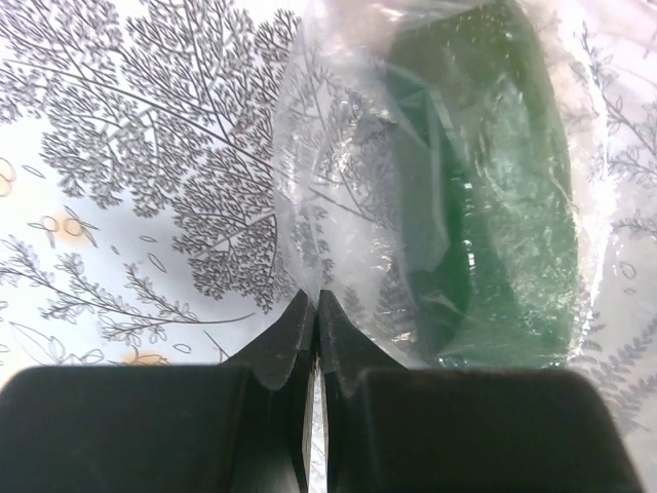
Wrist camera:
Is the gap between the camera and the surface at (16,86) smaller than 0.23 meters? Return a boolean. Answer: true
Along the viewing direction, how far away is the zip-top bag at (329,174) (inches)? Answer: about 5.5 inches
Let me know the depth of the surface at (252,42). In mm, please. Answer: about 124 millimeters
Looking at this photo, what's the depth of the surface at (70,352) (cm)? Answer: about 17.1 centimeters
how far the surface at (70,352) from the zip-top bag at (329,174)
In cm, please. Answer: about 13.5 centimeters
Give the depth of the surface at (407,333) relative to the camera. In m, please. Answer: about 0.165 meters
